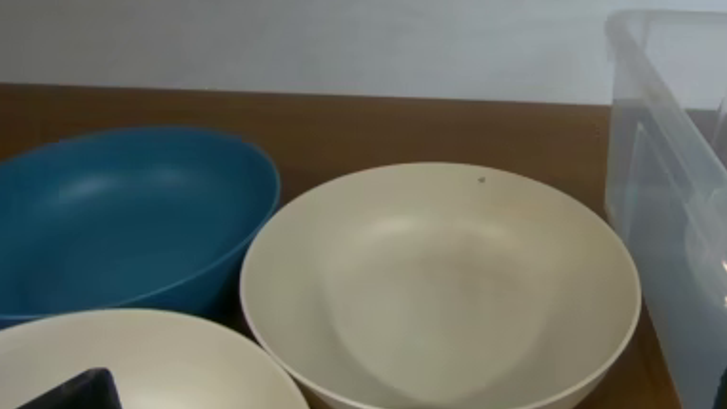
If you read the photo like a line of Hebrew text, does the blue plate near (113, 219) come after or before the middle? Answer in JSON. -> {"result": "after"}
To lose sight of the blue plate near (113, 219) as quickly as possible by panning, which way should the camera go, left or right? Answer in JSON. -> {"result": "right"}
